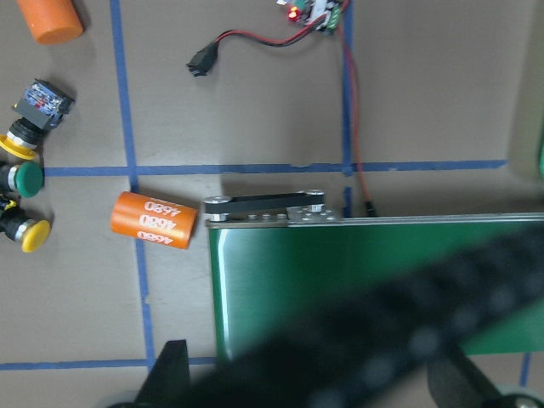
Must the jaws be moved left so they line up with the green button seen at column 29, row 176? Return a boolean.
True
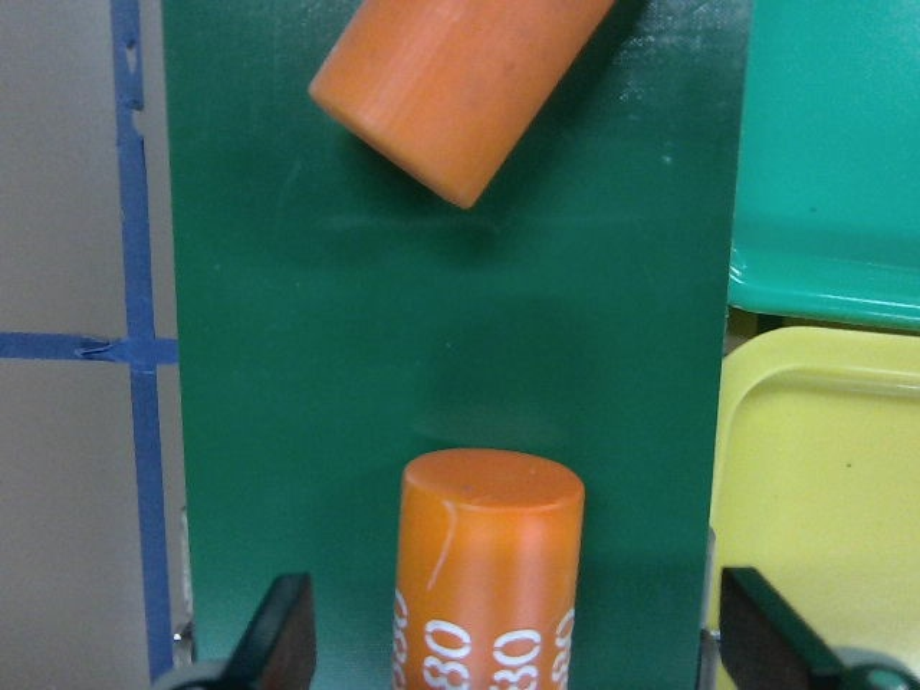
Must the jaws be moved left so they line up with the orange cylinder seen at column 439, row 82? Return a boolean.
True
